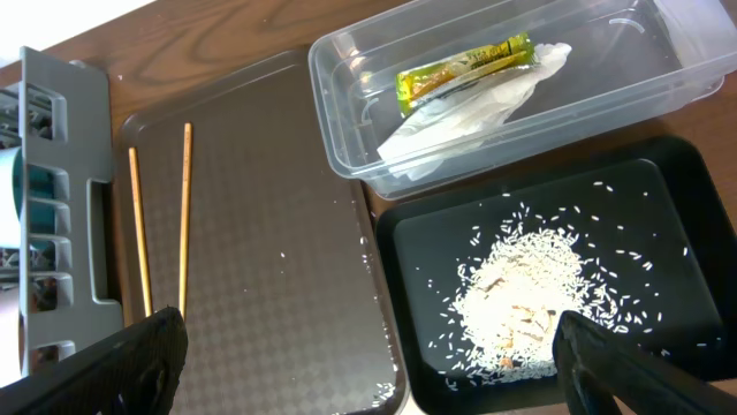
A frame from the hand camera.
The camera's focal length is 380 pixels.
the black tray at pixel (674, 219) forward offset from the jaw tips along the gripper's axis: 0.217 m
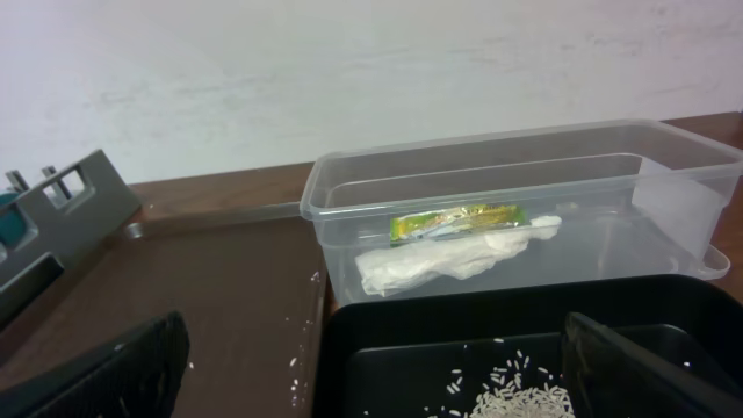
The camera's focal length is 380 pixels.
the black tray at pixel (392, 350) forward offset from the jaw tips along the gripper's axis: 0.144 m
